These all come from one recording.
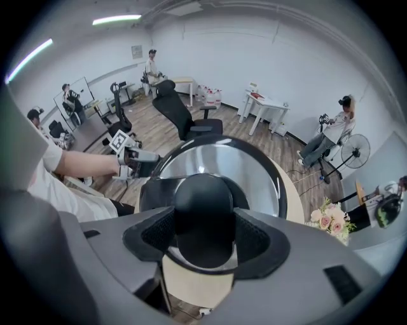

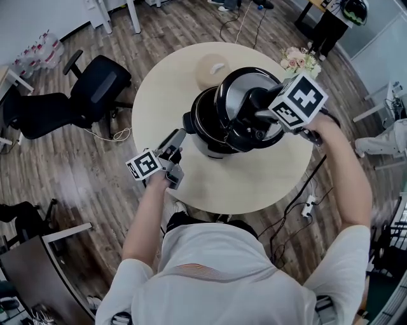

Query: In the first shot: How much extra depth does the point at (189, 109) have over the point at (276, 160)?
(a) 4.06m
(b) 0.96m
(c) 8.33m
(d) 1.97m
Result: (b)
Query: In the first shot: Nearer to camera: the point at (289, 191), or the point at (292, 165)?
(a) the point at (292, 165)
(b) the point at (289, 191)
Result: (b)
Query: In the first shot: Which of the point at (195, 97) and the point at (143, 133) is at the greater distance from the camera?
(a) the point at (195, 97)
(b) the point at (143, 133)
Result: (a)
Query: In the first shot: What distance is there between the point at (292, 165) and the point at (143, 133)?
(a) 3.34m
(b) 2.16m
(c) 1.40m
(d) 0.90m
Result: (a)
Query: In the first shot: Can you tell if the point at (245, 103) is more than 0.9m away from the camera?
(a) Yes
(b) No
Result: (a)
